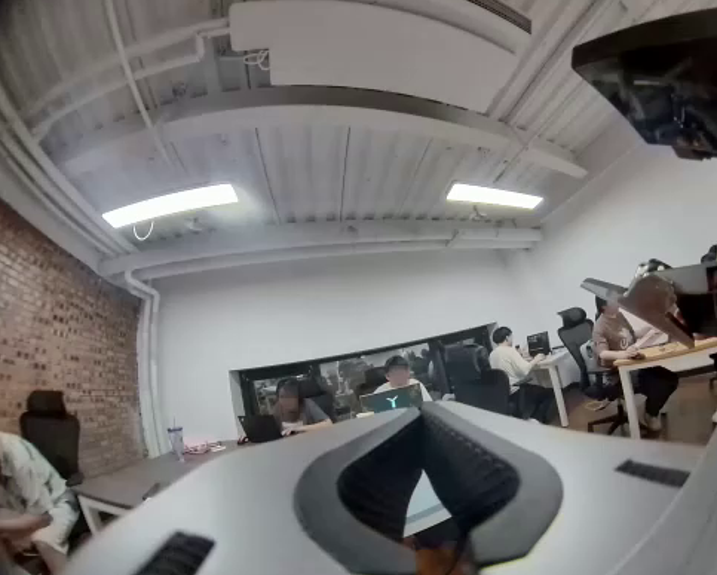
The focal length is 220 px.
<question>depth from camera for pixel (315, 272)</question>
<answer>The depth is 2.62m.</answer>
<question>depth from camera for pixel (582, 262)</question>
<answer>The depth is 1.78m.</answer>
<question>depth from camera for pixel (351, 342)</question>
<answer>The depth is 2.40m.</answer>
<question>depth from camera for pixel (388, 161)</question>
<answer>The depth is 1.82m.</answer>
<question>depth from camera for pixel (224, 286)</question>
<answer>The depth is 2.47m.</answer>
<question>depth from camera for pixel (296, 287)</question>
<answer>The depth is 2.55m.</answer>
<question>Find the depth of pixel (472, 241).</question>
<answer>Maybe 2.37m.</answer>
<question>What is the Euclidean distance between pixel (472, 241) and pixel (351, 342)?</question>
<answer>My estimate is 1.82m.</answer>
